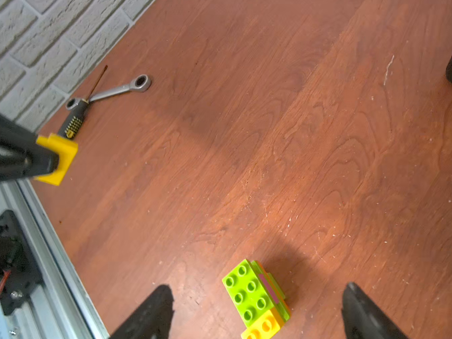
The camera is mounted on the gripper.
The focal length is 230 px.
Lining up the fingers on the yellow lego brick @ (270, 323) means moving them 0.9 centimetres right and 10.7 centimetres down.
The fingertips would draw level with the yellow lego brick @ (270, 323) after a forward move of 5.5 centimetres.
